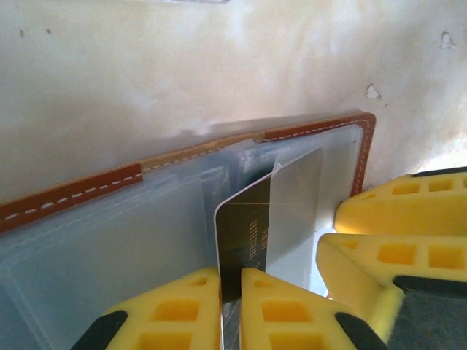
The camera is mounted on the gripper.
I need the distance from the fingertips to the card holder at pixel (74, 260).
That's about 4.8cm.
